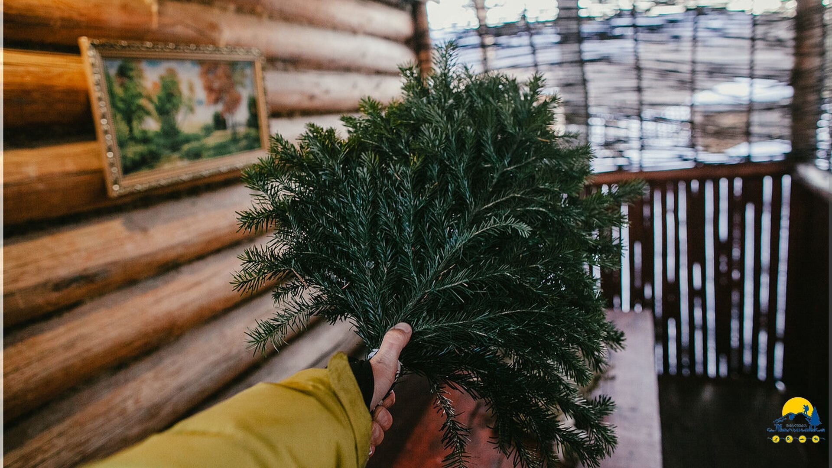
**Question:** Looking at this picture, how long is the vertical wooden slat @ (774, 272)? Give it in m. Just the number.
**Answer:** 0.93

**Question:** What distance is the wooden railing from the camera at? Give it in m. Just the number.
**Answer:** 3.08

